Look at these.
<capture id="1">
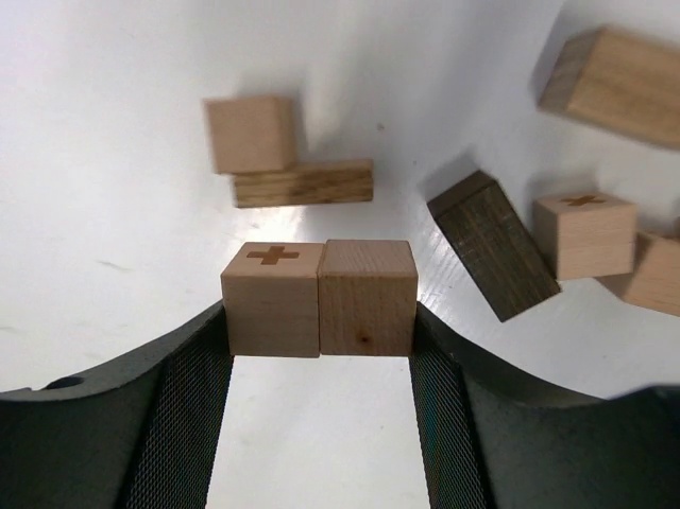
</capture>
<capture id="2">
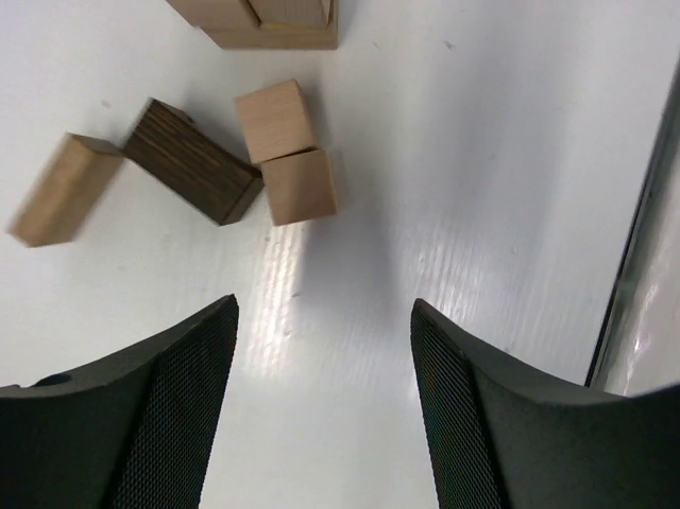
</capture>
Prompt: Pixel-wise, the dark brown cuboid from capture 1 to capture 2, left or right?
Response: left

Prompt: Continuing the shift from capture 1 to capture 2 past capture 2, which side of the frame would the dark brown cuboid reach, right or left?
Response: left

